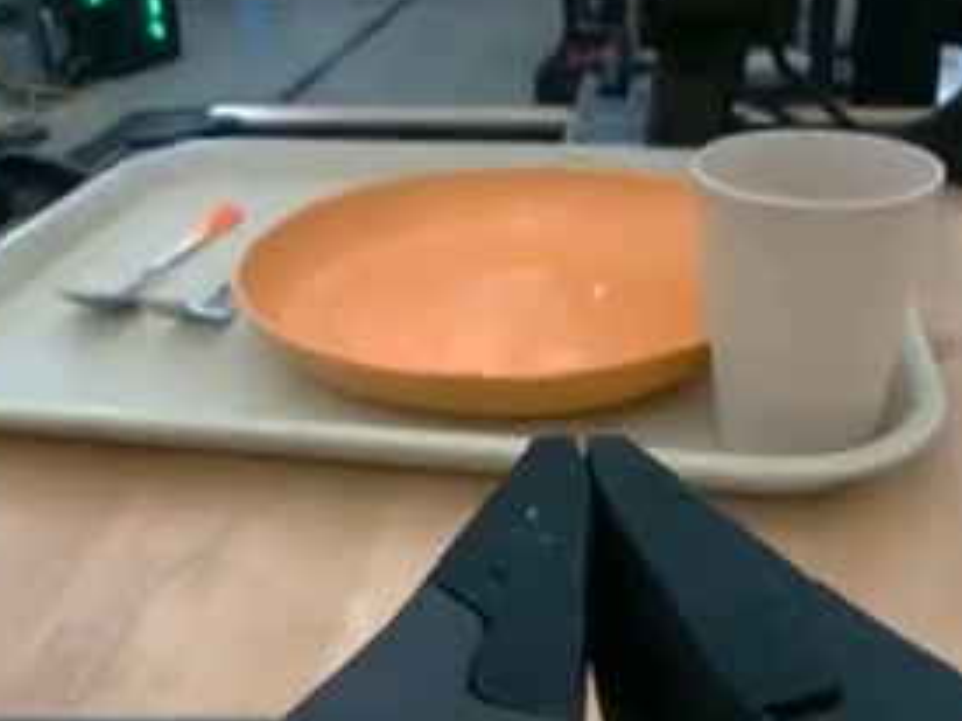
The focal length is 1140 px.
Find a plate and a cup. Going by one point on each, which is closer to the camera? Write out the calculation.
Plate: pixel (467, 292), depth ≈ 55.7 cm
Cup: pixel (830, 358), depth ≈ 38.2 cm
Compare the depths: 38.2 < 55.7
Closer: cup
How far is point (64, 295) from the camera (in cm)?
56.4
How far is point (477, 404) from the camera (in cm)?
43.0
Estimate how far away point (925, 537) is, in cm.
37.0
